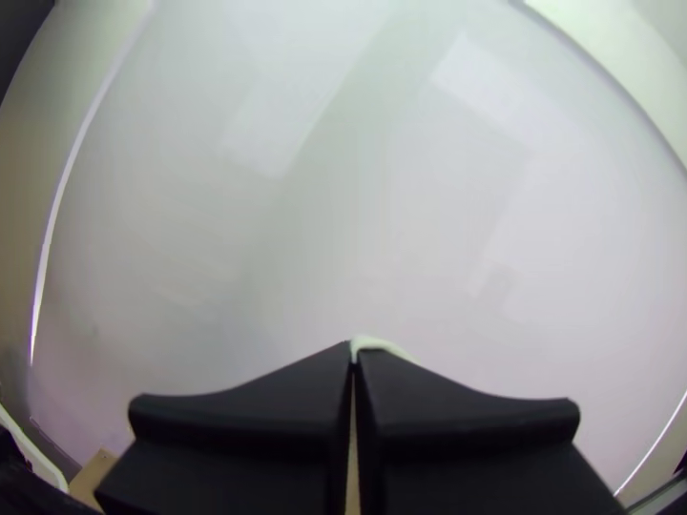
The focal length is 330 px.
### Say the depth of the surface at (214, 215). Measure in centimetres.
52.2

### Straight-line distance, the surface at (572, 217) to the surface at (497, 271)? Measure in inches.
7.8

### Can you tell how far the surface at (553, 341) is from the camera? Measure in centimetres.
54.6

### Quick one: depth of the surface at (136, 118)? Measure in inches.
19.8

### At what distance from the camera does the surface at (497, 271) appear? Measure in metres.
0.532

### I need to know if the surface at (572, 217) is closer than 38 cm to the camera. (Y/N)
N.

